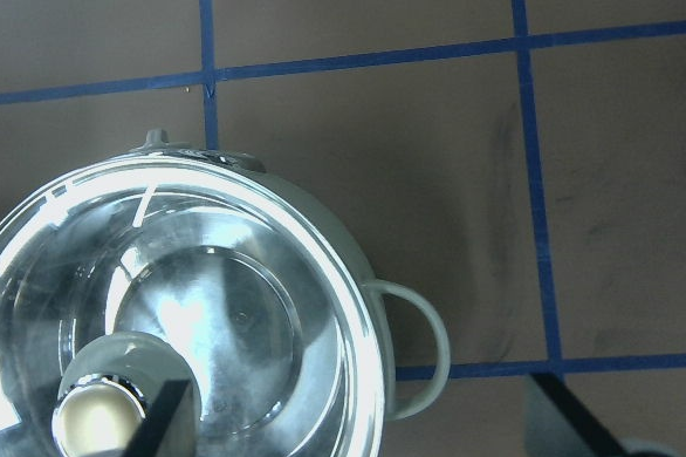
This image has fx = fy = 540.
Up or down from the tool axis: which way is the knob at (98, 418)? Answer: down
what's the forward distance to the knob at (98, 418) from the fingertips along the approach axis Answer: 5.9 centimetres
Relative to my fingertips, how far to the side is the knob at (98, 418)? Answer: 10.1 centimetres to the left
